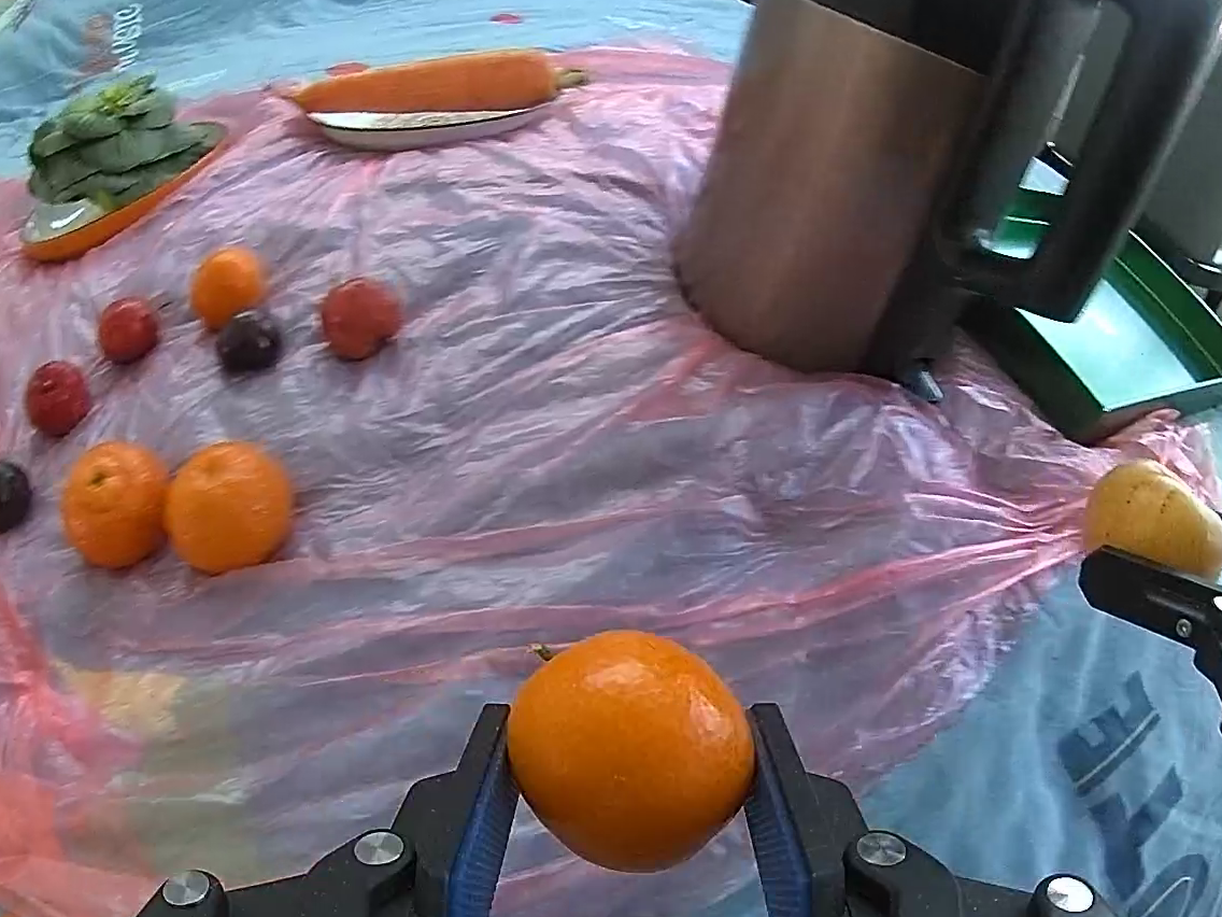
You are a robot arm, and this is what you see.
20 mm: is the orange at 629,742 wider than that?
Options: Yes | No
Yes
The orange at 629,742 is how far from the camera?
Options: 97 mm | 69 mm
97 mm
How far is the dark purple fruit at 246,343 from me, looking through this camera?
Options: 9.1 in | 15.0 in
9.1 in
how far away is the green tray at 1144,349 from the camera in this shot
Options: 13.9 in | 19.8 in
13.9 in
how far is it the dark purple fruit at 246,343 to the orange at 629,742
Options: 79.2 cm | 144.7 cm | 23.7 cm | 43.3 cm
23.7 cm
